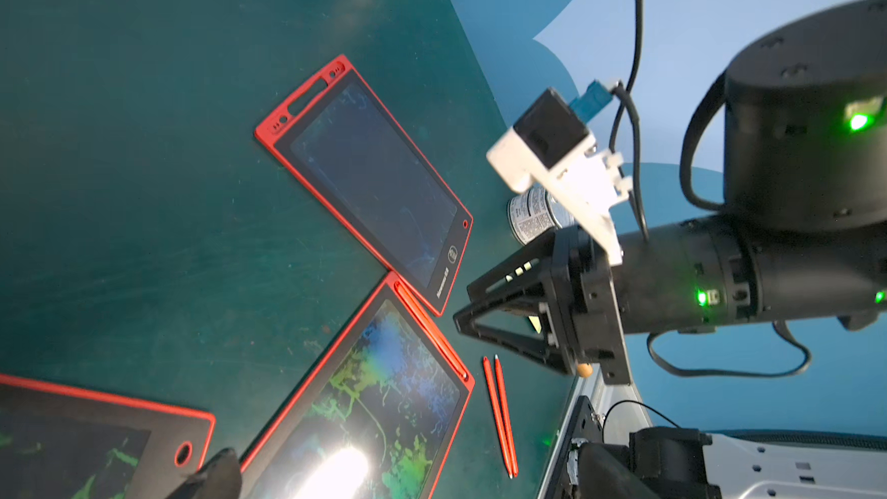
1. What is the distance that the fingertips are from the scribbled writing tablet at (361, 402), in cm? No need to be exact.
17 centimetres
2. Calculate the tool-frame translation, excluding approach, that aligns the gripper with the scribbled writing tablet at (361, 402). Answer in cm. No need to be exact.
left by 4 centimetres, down by 12 centimetres
